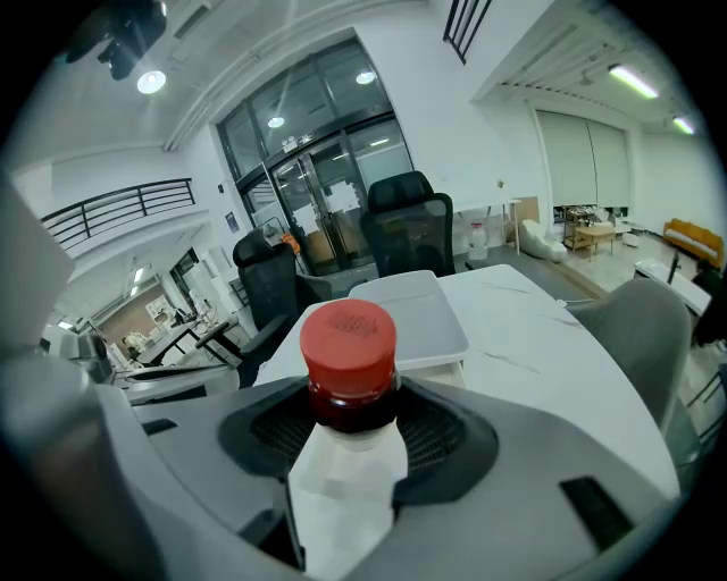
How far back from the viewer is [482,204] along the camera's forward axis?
1.900 meters

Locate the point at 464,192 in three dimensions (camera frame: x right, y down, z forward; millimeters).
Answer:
(1586, -1574, 2172)

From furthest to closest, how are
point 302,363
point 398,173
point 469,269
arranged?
point 398,173 > point 469,269 > point 302,363

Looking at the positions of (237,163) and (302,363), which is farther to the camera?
(237,163)

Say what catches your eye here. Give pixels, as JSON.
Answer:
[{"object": "small bottle", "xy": [348, 342]}]

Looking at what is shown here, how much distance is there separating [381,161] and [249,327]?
11.745 feet

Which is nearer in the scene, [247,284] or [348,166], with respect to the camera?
[247,284]

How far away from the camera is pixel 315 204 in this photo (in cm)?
289.8

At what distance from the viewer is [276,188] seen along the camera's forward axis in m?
2.827

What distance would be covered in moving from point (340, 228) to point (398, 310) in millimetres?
3074

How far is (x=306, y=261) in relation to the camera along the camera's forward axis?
11.301ft

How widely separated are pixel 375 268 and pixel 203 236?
4.348 m

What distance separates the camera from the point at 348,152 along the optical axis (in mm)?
2373

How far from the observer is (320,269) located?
353.7cm

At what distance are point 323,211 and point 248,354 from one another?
118.53 inches

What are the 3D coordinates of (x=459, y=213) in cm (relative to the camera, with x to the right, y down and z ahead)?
(136.4, -111.8, 205.1)

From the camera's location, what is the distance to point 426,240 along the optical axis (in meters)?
0.850

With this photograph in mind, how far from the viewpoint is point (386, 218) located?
0.869 metres
